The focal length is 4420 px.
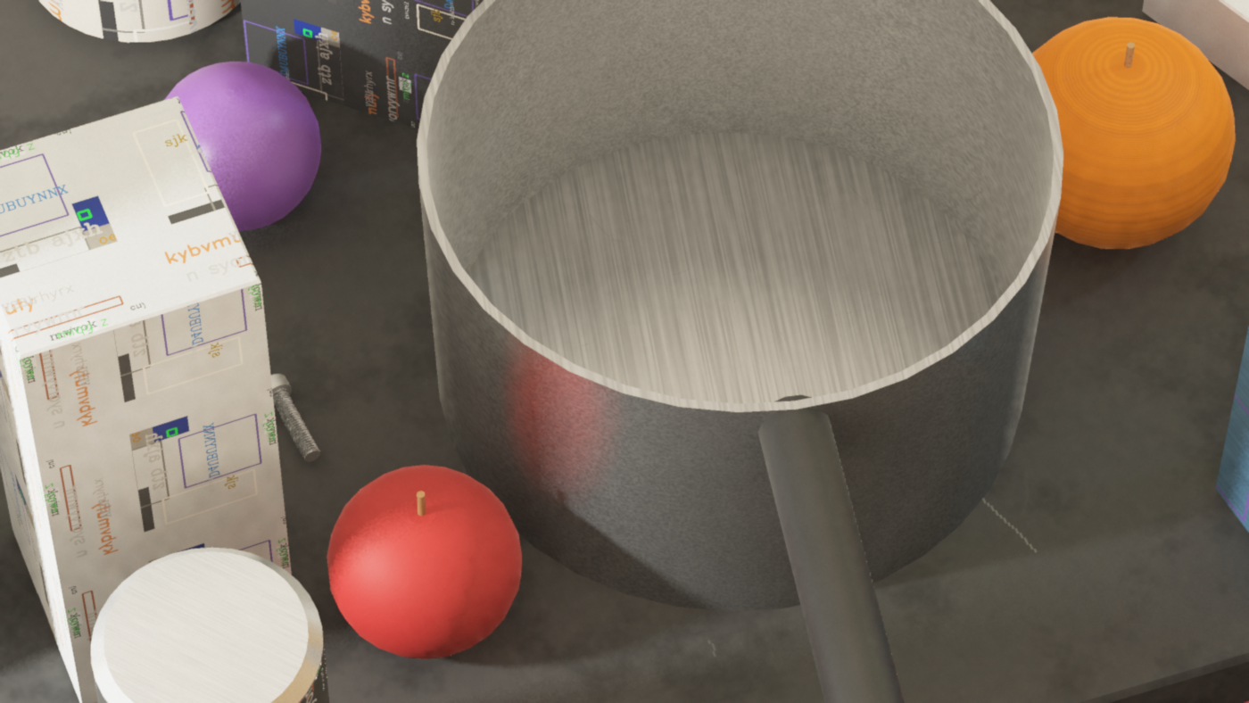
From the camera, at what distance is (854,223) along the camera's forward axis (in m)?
1.489

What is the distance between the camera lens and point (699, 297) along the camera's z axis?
4.824ft

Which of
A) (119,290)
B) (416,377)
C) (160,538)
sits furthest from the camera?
(416,377)

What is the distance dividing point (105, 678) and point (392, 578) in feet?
0.430

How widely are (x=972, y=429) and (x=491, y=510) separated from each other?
0.499ft

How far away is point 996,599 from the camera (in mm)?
1407

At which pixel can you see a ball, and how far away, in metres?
(252,138), 1.449 metres

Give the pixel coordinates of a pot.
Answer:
[740, 282]

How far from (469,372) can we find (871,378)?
0.150 metres

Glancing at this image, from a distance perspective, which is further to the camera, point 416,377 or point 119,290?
point 416,377

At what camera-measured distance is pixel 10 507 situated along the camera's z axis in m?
1.402

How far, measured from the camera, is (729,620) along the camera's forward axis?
1.401 meters

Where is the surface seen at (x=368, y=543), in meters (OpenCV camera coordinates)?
(-0.079, 0.059, 1.357)

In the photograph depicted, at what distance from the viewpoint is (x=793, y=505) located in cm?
128.4

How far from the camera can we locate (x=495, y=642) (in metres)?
1.396

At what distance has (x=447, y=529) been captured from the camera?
53.36 inches

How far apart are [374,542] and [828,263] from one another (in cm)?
21.0

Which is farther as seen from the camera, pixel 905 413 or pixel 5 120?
pixel 5 120

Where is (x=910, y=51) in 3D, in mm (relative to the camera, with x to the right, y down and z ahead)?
(94, -98, 1447)
